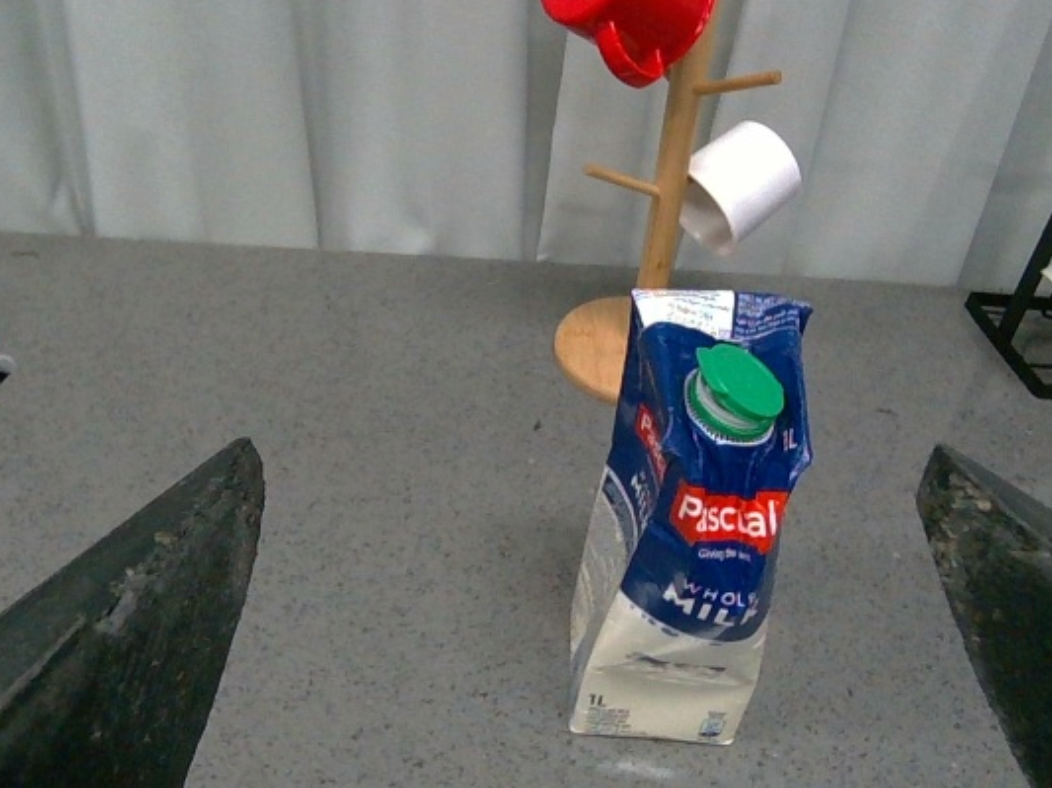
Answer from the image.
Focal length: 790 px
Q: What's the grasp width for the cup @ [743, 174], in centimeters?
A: Maybe 8.6 cm.
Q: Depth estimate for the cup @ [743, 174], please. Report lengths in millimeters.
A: It's 511 mm away.
